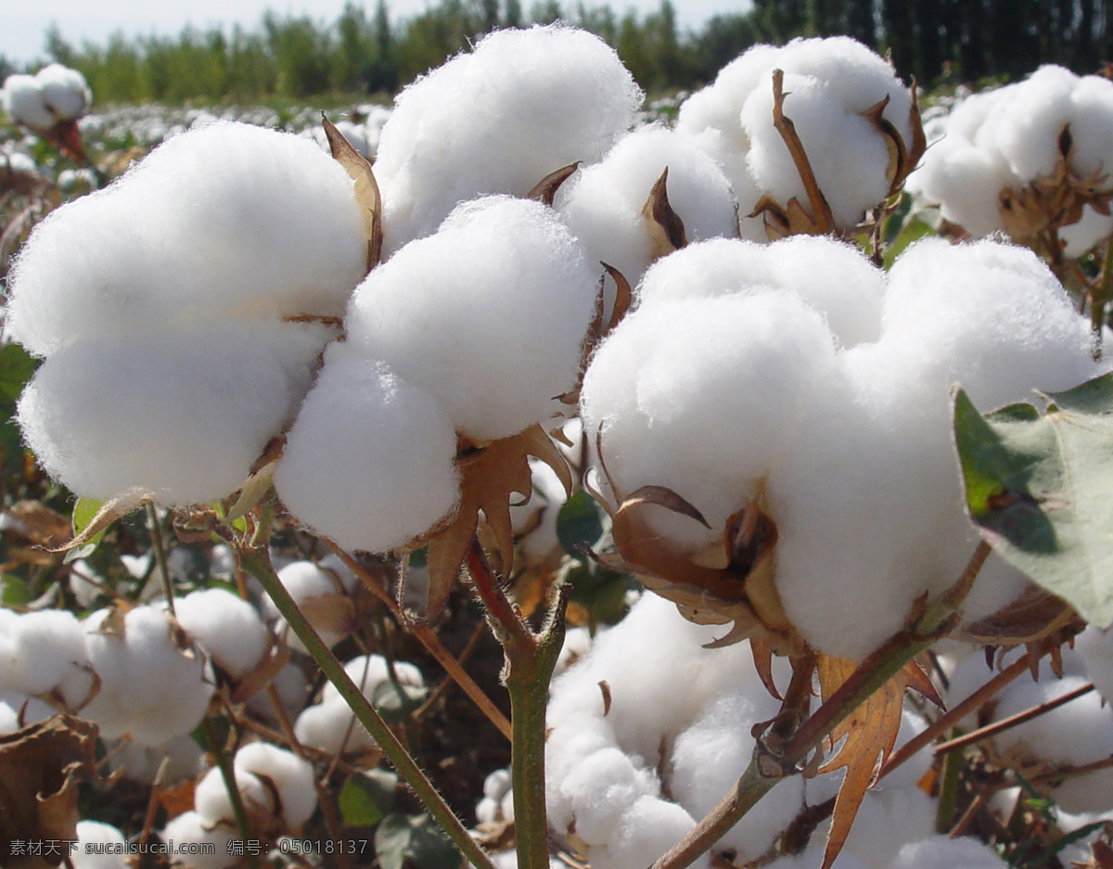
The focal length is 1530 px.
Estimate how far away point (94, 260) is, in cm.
22.7
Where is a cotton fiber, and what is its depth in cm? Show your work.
Position in the image: (500, 123)
Opposite edges: (379, 185), (618, 59)
Size in pixels = √((618 - 379)² + (185 - 59)²) = 270 px
Real size ≈ 4.6 cm
Depth = focal length · real size / size in pixels = 1530 · 4.6 / 270 = 26.1 cm
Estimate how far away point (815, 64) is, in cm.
32.7
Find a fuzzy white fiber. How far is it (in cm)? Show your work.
Position in the image: (194, 243)
Opposite edges: (10, 293), (354, 199)
Size in pixels = √((354 - 10)² + (293 - 199)²) = 357 px
Real size ≈ 5.5 cm
Depth = focal length · real size / size in pixels = 1530 · 5.5 / 357 = 23.6 cm
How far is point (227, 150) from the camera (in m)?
0.240
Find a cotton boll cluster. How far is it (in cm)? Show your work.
Position in the image: (825, 412)
Opposite edges: (590, 434), (1097, 372)
Size in pixels = √((1097 - 590)² + (434 - 372)²) = 511 px
Real size ≈ 7.2 cm
Depth = focal length · real size / size in pixels = 1530 · 7.2 / 511 = 21.6 cm
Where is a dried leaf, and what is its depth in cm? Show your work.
Position in the image: (492, 502)
Opposite edges: (423, 616), (541, 428)
Size in pixels = √((541 - 423)² + (616 - 428)²) = 222 px
Real size ≈ 3.4 cm
Depth = focal length · real size / size in pixels = 1530 · 3.4 / 222 = 23.4 cm
